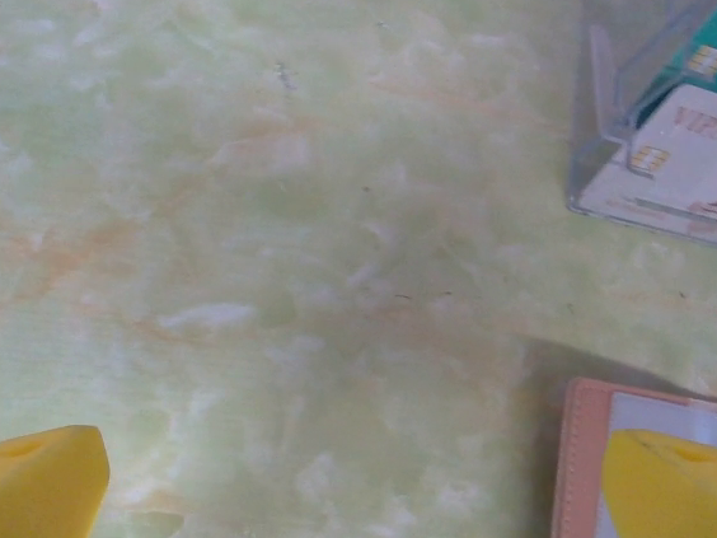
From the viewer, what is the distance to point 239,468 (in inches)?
6.14

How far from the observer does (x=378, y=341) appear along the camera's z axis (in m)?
0.17

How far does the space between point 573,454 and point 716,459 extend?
0.10 m

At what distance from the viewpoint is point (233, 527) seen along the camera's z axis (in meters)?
0.15

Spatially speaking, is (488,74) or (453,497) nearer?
(453,497)

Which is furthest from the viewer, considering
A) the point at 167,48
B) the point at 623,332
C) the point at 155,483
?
the point at 623,332

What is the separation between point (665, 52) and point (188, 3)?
16.3 cm

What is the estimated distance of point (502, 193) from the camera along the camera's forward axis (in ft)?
0.63

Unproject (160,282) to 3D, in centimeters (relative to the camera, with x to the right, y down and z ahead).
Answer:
(-6.3, 0.4, 15.8)

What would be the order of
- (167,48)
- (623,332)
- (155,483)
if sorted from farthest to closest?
(623,332)
(167,48)
(155,483)

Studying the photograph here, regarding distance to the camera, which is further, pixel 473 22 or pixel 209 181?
pixel 473 22

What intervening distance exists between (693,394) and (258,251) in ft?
0.59

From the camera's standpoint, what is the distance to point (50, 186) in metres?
0.15

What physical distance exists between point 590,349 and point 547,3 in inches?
5.72

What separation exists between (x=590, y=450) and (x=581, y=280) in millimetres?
64

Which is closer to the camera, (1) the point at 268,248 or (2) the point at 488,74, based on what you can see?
(1) the point at 268,248

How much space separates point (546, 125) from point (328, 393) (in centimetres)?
13.6

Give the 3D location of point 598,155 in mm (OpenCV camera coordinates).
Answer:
(91, -43, 191)

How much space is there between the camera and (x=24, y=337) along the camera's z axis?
14.7 centimetres

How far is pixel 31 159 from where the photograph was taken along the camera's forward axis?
0.15 m

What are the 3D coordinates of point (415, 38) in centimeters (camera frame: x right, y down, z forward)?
(2.2, -9.0, 19.4)

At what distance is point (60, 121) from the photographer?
15.8 centimetres

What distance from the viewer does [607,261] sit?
0.20 meters
